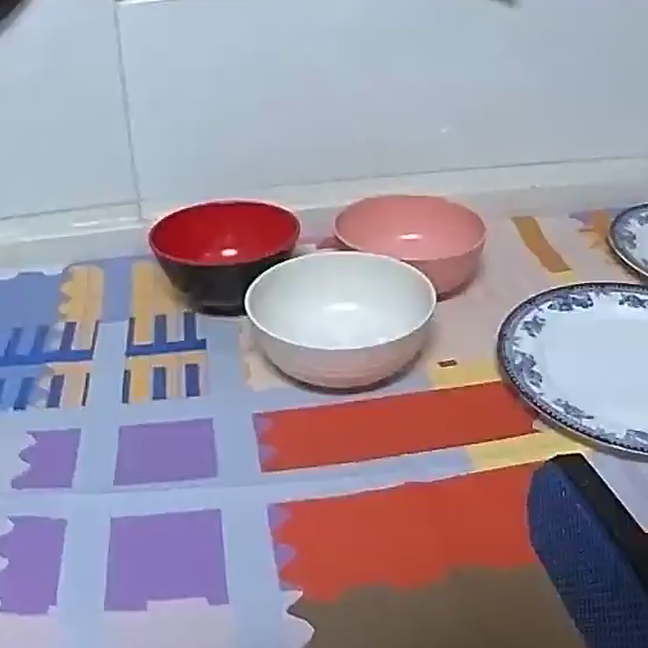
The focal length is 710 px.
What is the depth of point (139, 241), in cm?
65.2
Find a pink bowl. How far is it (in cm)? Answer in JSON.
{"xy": [438, 236], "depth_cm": 60.7}
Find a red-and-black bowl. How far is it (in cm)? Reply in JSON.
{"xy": [239, 230], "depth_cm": 61.0}
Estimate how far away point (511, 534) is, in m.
0.334
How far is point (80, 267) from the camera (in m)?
0.638
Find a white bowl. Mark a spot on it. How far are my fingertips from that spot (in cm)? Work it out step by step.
Where the fingertips would meet: pixel (232, 441), depth ≈ 13.1 cm
White bowl: pixel (335, 319), depth ≈ 52.1 cm
Forward = object depth - fingertip depth = 52.1 - 13.1 = 39.0 cm
Right of the fingertips ≈ 7.5 cm
Down from the fingertips ≈ 1.1 cm
Total distance = √(forward² + right² + down²) = √(39.0² + 7.5² + 1.1²) = 39.7 cm
